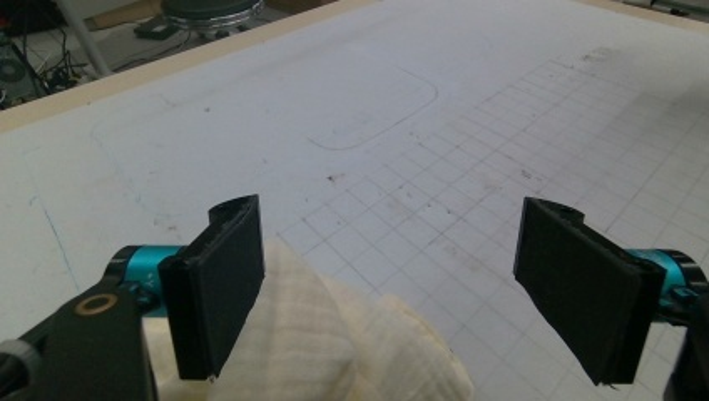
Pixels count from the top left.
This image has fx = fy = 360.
Any cloth in view?
Answer:
Yes
Could you tell me how far apart the point at (174, 266) and the point at (417, 102) really are? Use inches.
Answer:
12 in
